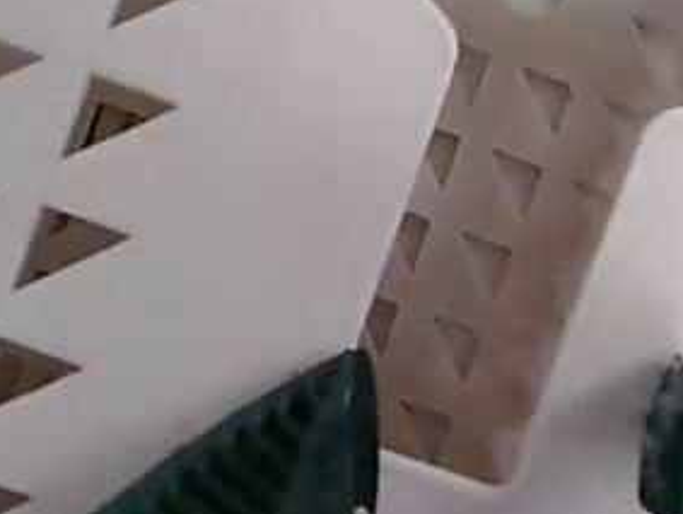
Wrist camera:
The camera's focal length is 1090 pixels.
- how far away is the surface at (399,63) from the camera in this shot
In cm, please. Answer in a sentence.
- The surface at (399,63) has a depth from the camera of 13.4 centimeters.
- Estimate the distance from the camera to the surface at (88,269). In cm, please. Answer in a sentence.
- The distance between the lens and the surface at (88,269) is 13.8 centimeters.
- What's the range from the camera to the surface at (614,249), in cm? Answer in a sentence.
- From the lens, the surface at (614,249) is about 13.9 centimeters away.
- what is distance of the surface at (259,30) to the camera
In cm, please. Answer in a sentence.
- The surface at (259,30) is at a depth of 13.4 centimeters.
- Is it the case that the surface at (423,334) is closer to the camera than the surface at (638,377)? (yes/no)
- No.
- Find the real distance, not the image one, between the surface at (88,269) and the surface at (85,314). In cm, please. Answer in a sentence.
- Taking depth into account, the surface at (88,269) and the surface at (85,314) are 0.6 centimeters apart.
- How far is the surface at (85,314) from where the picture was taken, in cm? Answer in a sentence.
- The surface at (85,314) lies at roughly 13.8 centimeters from the camera.
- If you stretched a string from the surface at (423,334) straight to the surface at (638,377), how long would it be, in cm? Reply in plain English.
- Straight-line distance, the surface at (423,334) to the surface at (638,377): 6.2 centimeters.
